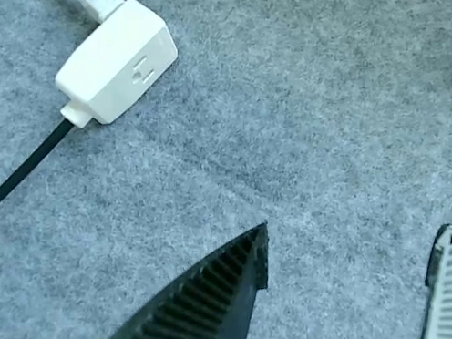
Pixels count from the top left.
What does the white corded block near column 127, row 53 measure lengthwise?
around 55 mm
For this image, determine the depth of the white corded block near column 127, row 53.
around 167 mm
